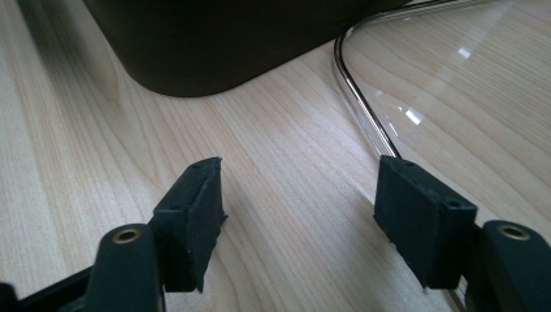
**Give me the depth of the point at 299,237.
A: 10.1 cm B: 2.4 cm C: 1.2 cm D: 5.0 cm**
A: 10.1 cm

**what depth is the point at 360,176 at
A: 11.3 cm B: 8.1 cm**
A: 11.3 cm

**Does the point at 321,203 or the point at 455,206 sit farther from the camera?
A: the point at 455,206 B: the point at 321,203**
B: the point at 321,203

